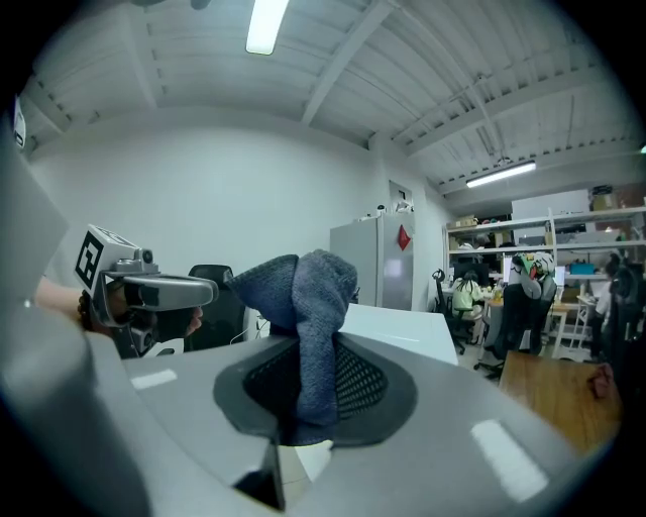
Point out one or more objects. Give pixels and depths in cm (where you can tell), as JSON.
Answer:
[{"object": "cloth", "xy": [308, 304]}, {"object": "white table", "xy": [398, 328], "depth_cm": 35.6}]

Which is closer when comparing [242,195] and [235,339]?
[235,339]

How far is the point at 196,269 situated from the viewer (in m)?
0.896

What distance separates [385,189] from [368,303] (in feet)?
4.228

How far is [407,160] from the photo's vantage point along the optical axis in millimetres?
1801

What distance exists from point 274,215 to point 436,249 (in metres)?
2.736

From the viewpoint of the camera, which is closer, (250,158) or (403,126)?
(250,158)

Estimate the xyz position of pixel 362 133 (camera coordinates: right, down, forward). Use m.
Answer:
(0.547, -1.656, 1.695)

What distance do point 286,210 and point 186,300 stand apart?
126.6 cm

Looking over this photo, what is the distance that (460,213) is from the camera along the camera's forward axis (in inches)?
112.00

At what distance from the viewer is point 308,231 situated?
137.9cm

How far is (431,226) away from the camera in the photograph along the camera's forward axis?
7.625 feet

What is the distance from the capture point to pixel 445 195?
9.196 feet

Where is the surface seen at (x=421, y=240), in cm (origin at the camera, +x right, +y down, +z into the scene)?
(130.9, -20.2, 180.0)

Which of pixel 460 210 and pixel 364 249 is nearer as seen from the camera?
pixel 364 249

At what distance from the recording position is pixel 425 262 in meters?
1.842

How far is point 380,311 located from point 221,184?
1.424 m

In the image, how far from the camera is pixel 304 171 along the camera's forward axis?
4.516 feet
